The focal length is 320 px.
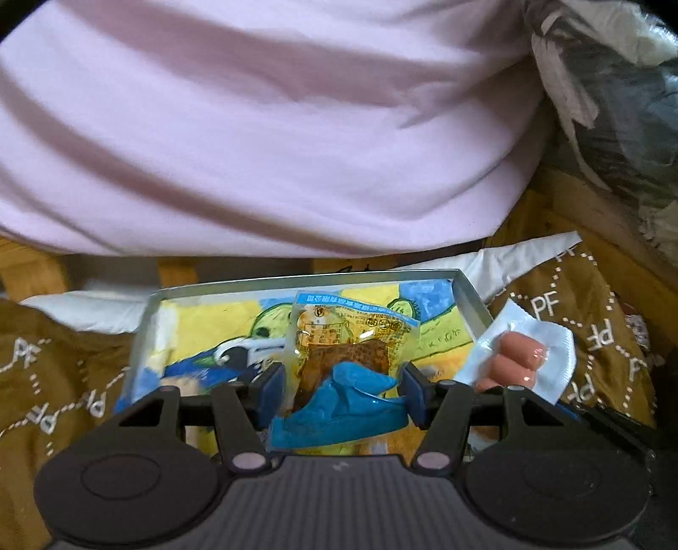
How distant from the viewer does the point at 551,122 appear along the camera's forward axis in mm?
367

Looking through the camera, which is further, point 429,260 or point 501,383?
point 429,260

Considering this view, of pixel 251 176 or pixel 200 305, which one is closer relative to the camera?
pixel 251 176

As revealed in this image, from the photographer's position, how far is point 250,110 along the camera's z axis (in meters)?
0.28

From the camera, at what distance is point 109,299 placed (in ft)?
0.99

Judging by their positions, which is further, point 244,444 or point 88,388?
point 88,388

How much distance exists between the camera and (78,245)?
0.24 metres

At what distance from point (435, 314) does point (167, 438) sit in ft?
1.04

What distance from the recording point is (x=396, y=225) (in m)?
0.35

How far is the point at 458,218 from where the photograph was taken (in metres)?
0.38

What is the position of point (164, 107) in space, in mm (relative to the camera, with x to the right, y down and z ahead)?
(-172, -180, 229)

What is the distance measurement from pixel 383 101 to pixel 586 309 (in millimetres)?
326

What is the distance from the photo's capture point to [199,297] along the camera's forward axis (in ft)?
1.06

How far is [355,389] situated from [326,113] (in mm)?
301

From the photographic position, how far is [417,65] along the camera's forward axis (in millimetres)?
285

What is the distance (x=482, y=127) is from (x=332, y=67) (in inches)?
8.80

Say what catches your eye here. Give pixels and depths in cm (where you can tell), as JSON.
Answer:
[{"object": "clear snack packet", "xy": [347, 351]}, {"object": "brown cloth", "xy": [593, 334], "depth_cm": 24.6}, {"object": "sausage pack", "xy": [517, 356], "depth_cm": 15.9}, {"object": "grey tray", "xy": [468, 296], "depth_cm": 33.6}, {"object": "pink sheet", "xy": [262, 127], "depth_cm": 28.5}]

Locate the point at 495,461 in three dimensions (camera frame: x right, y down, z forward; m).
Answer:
(0.033, 0.036, 0.054)
